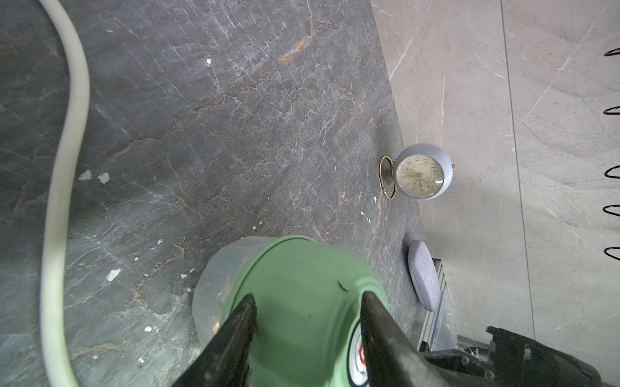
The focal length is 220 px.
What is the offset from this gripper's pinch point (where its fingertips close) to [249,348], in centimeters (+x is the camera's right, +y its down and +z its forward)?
(-2.6, 1.5, -0.2)

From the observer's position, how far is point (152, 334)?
0.133 m

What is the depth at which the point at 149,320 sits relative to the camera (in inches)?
5.20

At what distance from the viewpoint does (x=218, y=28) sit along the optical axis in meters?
0.178

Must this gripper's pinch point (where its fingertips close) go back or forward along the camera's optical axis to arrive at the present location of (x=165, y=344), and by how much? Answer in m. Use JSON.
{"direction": "forward", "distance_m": 0.042}

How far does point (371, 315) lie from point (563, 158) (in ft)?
1.722

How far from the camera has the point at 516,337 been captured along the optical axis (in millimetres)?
158

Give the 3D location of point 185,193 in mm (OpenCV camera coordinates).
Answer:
(-87, 6, 152)

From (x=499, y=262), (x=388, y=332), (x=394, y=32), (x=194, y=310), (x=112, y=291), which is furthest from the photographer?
(x=499, y=262)

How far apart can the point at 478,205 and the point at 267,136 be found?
0.520m

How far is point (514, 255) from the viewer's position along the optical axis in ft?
1.608

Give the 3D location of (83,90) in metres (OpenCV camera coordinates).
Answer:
(-0.120, -0.047, 0.115)

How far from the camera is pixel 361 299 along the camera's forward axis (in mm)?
94

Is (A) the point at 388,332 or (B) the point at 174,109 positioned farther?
(B) the point at 174,109

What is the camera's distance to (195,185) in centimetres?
15.7

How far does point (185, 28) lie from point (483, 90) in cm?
49.2

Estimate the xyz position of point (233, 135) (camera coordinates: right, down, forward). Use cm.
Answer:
(-6.3, -3.8, 18.2)

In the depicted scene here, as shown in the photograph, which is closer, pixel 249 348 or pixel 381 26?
pixel 249 348

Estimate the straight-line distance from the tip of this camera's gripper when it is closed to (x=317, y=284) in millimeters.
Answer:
10

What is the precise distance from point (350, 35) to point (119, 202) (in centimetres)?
35.4

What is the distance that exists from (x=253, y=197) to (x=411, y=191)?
10.93 inches

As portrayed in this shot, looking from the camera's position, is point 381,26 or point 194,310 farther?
point 381,26

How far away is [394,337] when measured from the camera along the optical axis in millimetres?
70

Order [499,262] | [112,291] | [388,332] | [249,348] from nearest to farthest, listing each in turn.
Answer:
1. [388,332]
2. [249,348]
3. [112,291]
4. [499,262]

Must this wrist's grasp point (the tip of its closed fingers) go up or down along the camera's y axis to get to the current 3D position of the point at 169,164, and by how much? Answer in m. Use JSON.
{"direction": "up", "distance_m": 0.063}

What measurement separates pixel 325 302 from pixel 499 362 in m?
0.165

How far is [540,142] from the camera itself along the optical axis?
0.391 metres
